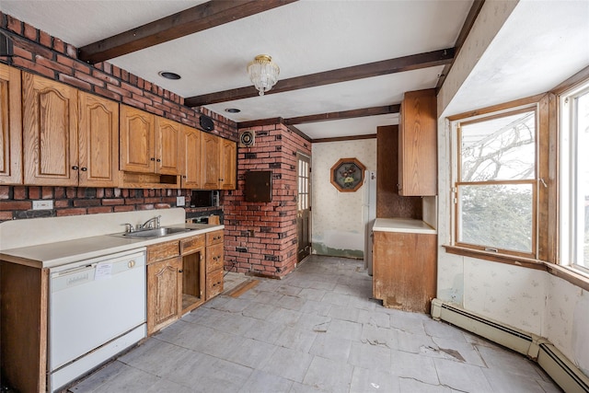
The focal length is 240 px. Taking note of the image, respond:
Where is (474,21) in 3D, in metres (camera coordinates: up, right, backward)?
(1.05, 1.08, -1.47)

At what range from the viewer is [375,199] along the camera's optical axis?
3.89 meters

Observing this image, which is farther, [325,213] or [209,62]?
[325,213]

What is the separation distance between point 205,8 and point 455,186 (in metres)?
2.57

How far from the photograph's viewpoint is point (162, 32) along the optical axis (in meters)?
1.60

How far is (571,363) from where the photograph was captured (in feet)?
5.21

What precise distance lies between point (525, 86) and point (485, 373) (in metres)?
2.07

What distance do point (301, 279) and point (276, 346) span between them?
5.24ft

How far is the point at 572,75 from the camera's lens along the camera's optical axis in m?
1.59

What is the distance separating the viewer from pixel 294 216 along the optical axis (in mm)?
4156

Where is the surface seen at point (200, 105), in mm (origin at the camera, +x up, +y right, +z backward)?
(1089, -1127, -2924)

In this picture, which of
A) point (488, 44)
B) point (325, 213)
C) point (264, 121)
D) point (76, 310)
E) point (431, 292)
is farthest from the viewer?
point (325, 213)

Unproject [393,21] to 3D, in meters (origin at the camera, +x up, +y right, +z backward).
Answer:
(1.14, 0.65, -1.60)

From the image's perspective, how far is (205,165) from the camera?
319 cm

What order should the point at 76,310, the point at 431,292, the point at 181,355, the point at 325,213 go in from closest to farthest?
the point at 76,310
the point at 181,355
the point at 431,292
the point at 325,213

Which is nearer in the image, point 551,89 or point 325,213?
point 551,89

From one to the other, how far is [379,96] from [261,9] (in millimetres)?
1849

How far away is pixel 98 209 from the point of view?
7.47 ft

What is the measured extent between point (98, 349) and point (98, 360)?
0.26 feet

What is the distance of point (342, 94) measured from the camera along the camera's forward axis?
2.77m

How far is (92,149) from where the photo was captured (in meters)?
1.97

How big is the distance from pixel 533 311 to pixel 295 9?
2.81 m

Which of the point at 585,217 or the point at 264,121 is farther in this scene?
the point at 264,121
